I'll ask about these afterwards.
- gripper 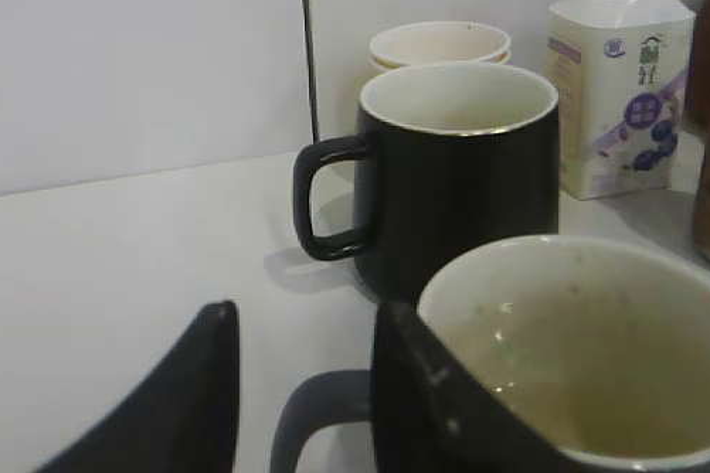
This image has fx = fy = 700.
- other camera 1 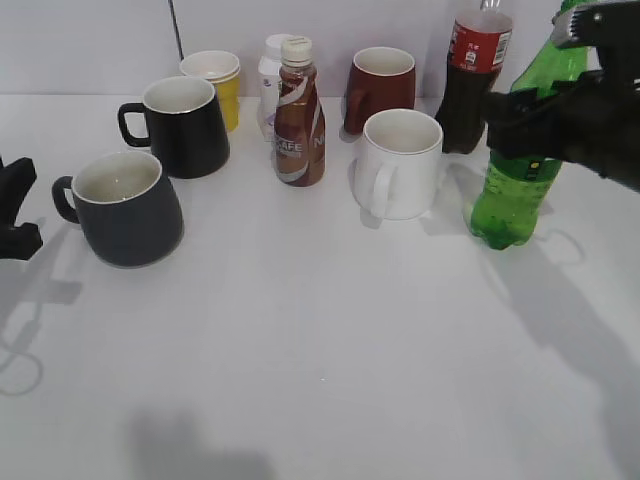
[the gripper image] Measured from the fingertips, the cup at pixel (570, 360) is 12 centimetres away.
